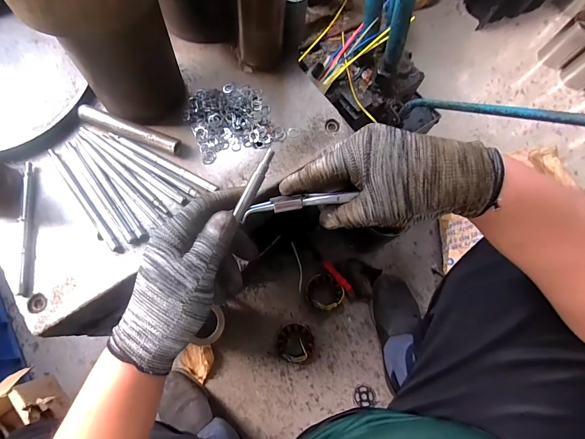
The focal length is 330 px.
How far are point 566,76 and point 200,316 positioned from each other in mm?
1341

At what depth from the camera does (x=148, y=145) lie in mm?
398

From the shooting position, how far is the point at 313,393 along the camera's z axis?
2.450 feet

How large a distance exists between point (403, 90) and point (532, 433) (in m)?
0.503

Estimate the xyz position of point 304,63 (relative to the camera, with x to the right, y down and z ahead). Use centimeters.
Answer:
(1.8, -28.3, 59.9)

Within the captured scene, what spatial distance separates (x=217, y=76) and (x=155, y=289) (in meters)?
0.338

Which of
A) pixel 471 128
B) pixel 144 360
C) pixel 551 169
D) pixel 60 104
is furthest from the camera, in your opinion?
pixel 471 128

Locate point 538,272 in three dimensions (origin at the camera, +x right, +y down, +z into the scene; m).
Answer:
(0.208, 0.046, 0.305)

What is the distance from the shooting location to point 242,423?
709mm

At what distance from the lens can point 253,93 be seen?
0.450m

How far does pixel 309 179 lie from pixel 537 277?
0.706ft

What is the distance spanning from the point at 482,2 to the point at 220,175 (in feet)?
3.741

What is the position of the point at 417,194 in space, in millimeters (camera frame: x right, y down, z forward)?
(93, -19, 260)

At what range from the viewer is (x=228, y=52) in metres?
0.473

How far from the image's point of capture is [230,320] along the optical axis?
76.9 cm

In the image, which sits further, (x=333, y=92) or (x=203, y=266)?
(x=333, y=92)

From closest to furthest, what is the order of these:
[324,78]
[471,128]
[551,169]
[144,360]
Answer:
[144,360] → [324,78] → [551,169] → [471,128]

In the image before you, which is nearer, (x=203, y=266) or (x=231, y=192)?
(x=203, y=266)

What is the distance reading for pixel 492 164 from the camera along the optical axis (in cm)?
25.7

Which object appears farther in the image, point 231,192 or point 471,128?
point 471,128

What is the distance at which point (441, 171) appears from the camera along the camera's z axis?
256mm

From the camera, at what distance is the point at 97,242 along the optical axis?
0.367 metres

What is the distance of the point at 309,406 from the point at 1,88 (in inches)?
31.51
